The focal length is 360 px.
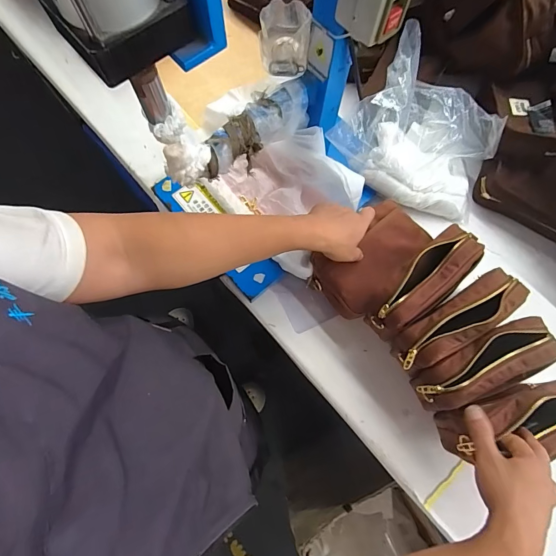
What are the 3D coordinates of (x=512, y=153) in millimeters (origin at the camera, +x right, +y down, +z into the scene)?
(393, -208, 589)

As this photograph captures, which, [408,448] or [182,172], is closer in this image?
[182,172]

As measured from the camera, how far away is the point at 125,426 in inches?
10.72

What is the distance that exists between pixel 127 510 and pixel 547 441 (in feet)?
1.57

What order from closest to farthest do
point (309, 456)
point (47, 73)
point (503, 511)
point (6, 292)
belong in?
point (6, 292) < point (503, 511) < point (47, 73) < point (309, 456)

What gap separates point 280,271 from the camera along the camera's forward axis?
57.5 centimetres

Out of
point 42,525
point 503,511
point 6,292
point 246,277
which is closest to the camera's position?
point 42,525

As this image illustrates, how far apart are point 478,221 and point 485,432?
1.310 ft

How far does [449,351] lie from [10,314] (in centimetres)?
46.3

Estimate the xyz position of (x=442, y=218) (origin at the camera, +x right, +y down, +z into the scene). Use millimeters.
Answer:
(294, -107, 635)

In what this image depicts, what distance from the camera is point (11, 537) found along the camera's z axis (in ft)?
0.48

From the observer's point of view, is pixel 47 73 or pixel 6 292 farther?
pixel 47 73

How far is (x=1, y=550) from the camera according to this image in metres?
0.14

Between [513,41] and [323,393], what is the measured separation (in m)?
0.65

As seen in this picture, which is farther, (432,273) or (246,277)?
(246,277)

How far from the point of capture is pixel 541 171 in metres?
0.62

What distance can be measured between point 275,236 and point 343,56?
0.757 feet

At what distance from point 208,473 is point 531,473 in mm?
314

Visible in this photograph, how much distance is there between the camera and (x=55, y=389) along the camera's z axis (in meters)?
0.21

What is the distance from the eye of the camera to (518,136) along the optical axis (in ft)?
1.86

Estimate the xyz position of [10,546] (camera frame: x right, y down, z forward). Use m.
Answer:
(-0.107, 0.107, 0.146)

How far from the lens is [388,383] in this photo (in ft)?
1.86

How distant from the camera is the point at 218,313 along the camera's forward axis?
4.041 feet
